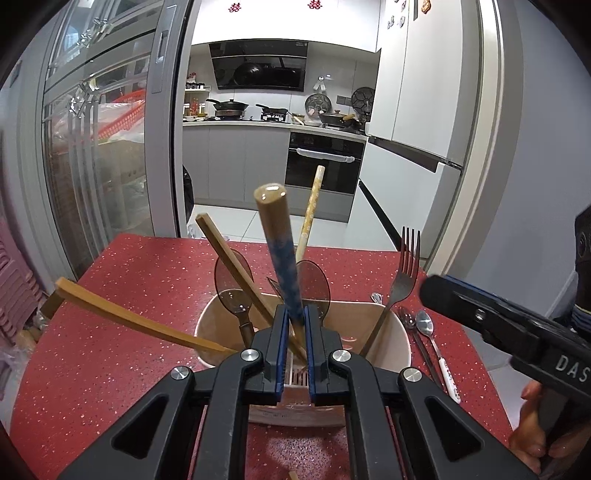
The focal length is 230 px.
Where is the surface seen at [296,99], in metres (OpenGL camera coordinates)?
(-0.019, 1.455, -1.812)

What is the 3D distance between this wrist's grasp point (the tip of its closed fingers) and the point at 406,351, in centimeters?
9.5

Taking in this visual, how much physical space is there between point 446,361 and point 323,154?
1636 mm

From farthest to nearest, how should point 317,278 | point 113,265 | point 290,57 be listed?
point 290,57, point 113,265, point 317,278

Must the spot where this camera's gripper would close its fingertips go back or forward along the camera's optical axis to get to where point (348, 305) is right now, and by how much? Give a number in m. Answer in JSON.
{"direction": "forward", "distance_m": 0.058}

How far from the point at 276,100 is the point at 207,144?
793 mm

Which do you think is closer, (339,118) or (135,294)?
(135,294)

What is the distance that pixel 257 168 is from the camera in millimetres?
1750

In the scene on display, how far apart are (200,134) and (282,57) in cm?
102.0

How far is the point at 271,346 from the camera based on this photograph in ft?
0.281

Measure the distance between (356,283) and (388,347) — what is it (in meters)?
0.250

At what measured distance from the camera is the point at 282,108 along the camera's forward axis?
1862 mm

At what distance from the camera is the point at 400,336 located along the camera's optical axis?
163 mm

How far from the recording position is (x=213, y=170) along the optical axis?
1779mm

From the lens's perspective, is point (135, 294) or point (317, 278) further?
point (135, 294)

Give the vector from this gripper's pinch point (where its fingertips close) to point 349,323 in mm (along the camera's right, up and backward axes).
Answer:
(46, -29, -65)

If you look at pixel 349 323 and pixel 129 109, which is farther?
pixel 129 109

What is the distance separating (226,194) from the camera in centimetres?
189.1

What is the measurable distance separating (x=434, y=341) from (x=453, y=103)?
1.717 feet

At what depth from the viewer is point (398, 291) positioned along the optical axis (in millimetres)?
174

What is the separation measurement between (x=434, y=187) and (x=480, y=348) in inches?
21.90

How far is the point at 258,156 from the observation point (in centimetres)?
169.8

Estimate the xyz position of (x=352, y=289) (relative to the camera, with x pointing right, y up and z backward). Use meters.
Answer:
(0.099, -0.067, -0.401)

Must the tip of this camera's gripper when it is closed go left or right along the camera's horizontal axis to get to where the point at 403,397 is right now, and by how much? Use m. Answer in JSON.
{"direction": "right", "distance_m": 0.035}

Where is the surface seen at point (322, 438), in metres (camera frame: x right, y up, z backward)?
(0.026, -0.198, -0.181)

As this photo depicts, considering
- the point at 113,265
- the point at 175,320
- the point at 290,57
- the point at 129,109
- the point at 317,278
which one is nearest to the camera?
the point at 317,278

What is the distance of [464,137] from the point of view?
0.384 m
